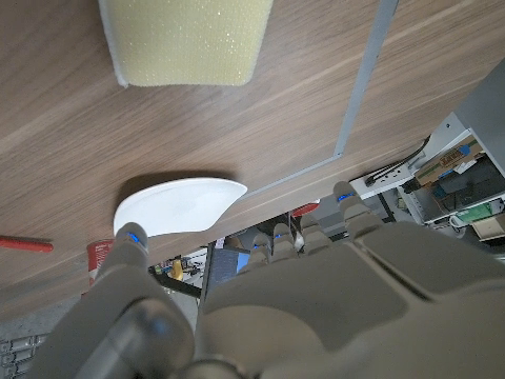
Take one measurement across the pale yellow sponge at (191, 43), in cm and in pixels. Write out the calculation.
Actual size ≈ 10.3 cm
Edge pixels: (108, 43), (261, 43)
Size in the image = 261 - 108 = 153 px
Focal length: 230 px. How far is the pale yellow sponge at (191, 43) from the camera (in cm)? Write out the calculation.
Distance from the camera = focal length * actual size / size in the image = 230 * 10.3 / 153 = 15.5 cm
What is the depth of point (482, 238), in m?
1.458
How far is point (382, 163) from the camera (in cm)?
59.3
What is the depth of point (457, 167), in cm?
142.5
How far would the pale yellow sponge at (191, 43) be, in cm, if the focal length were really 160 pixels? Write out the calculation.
Distance from the camera = focal length * actual size / size in the image = 160 * 10.3 / 153 = 10.8 cm
